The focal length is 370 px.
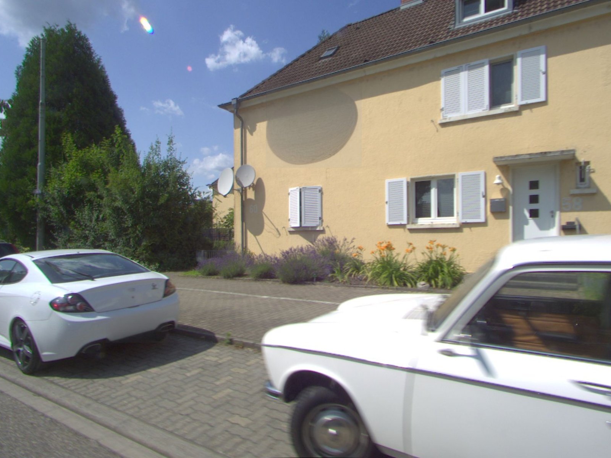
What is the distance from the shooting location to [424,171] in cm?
1078

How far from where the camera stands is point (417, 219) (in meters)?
11.1

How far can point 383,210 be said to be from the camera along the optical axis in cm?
1153

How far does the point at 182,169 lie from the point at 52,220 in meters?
8.25

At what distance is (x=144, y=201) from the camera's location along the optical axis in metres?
15.0

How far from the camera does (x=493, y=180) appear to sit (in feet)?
32.1

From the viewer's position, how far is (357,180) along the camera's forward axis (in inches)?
472

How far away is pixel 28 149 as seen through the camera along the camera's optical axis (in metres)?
20.0

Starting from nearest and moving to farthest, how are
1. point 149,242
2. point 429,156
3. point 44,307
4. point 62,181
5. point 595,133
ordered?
point 44,307, point 595,133, point 429,156, point 149,242, point 62,181

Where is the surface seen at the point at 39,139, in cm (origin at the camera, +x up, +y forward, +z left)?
(464, 2065, 1430)

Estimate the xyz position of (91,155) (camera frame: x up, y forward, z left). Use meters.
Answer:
(3.37, 18.15, 10.14)

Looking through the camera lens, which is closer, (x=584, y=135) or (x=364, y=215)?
(x=584, y=135)

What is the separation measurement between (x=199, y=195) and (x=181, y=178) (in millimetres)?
1047

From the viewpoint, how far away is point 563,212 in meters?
8.90

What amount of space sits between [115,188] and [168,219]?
231cm

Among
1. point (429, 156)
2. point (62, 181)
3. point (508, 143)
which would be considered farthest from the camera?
point (62, 181)

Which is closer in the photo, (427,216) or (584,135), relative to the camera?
(584,135)

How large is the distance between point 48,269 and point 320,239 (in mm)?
8924

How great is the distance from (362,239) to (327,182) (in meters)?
2.26

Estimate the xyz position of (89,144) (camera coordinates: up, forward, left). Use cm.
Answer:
(445, 2103, 1187)

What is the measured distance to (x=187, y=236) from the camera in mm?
15743

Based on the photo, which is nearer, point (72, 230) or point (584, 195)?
point (584, 195)

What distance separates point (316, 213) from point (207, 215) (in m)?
5.97
